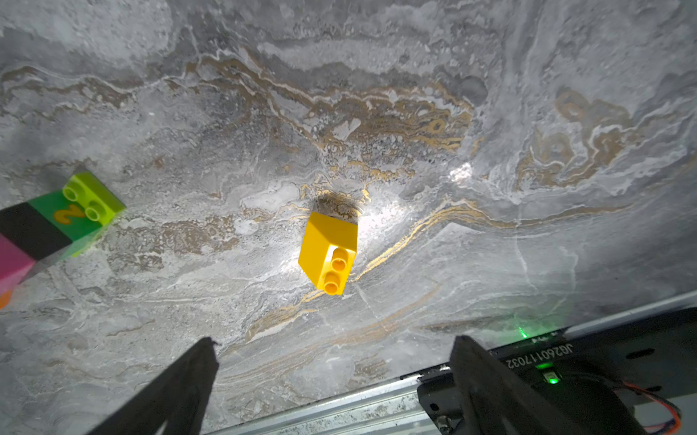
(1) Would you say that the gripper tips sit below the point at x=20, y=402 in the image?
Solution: No.
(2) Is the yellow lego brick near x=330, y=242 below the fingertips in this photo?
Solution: No.
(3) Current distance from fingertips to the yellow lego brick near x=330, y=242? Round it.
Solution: About 0.05 m straight-line.
